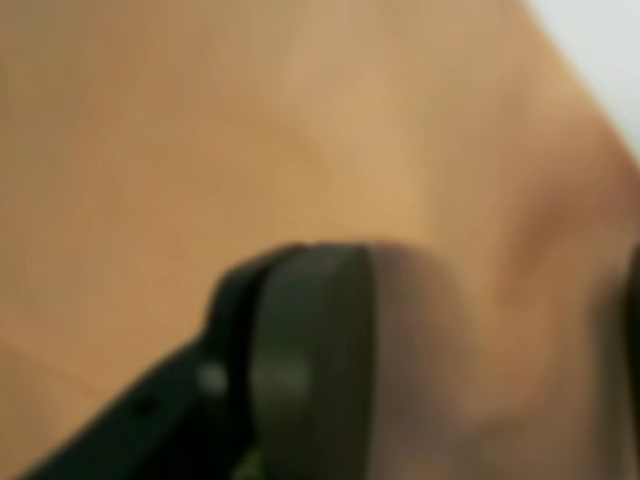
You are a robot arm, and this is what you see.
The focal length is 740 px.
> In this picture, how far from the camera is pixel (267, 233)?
14.0cm
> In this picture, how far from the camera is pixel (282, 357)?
8.5cm
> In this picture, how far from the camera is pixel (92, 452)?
8.0cm
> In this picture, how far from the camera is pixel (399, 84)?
13.4cm
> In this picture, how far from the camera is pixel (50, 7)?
16.8cm
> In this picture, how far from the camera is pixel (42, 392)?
14.8cm
